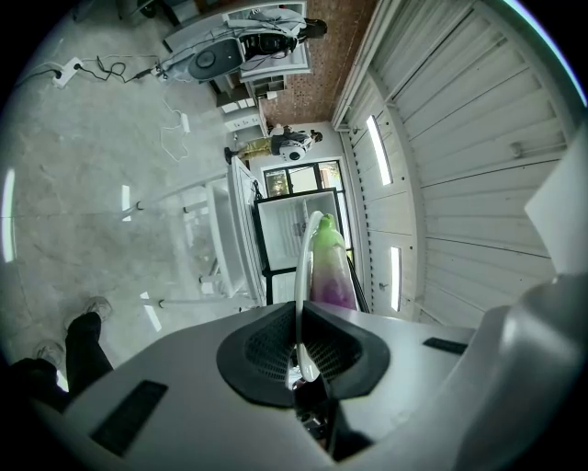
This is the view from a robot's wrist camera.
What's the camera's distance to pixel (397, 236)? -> 92.8 in.
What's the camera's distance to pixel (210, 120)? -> 63.6 in.
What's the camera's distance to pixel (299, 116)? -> 116.9 in.
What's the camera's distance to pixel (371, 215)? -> 127.5 in.
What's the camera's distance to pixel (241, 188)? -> 26.0 in.
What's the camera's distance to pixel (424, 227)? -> 64.4 in.
